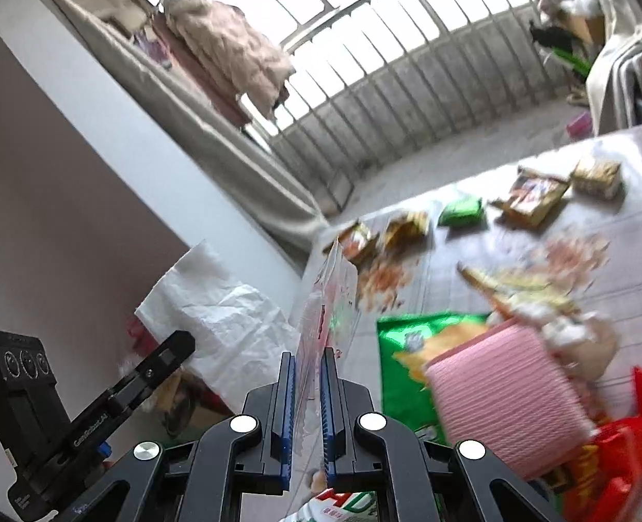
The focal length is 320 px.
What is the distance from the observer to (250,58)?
1302 mm

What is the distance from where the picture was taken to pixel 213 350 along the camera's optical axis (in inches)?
8.07

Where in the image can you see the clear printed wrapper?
(329,296)

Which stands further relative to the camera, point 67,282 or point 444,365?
point 67,282

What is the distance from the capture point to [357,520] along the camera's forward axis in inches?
7.12

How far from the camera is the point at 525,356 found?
15.6cm

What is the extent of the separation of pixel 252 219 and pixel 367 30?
133.4 centimetres

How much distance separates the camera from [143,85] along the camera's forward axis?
0.98 meters

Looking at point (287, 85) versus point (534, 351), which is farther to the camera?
point (287, 85)

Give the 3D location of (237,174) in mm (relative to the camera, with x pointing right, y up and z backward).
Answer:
(-339, 358, -1236)

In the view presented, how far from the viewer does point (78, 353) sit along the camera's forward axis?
3.462ft

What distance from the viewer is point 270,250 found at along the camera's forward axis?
131.1cm

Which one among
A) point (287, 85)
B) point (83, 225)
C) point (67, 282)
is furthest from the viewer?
point (287, 85)

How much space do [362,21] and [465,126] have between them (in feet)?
2.96

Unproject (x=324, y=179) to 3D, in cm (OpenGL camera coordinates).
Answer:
(3.0, 58.0, -222.4)

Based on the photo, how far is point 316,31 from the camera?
5.088 ft

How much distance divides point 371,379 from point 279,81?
155.2 centimetres

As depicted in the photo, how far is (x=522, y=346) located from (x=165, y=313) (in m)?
0.24
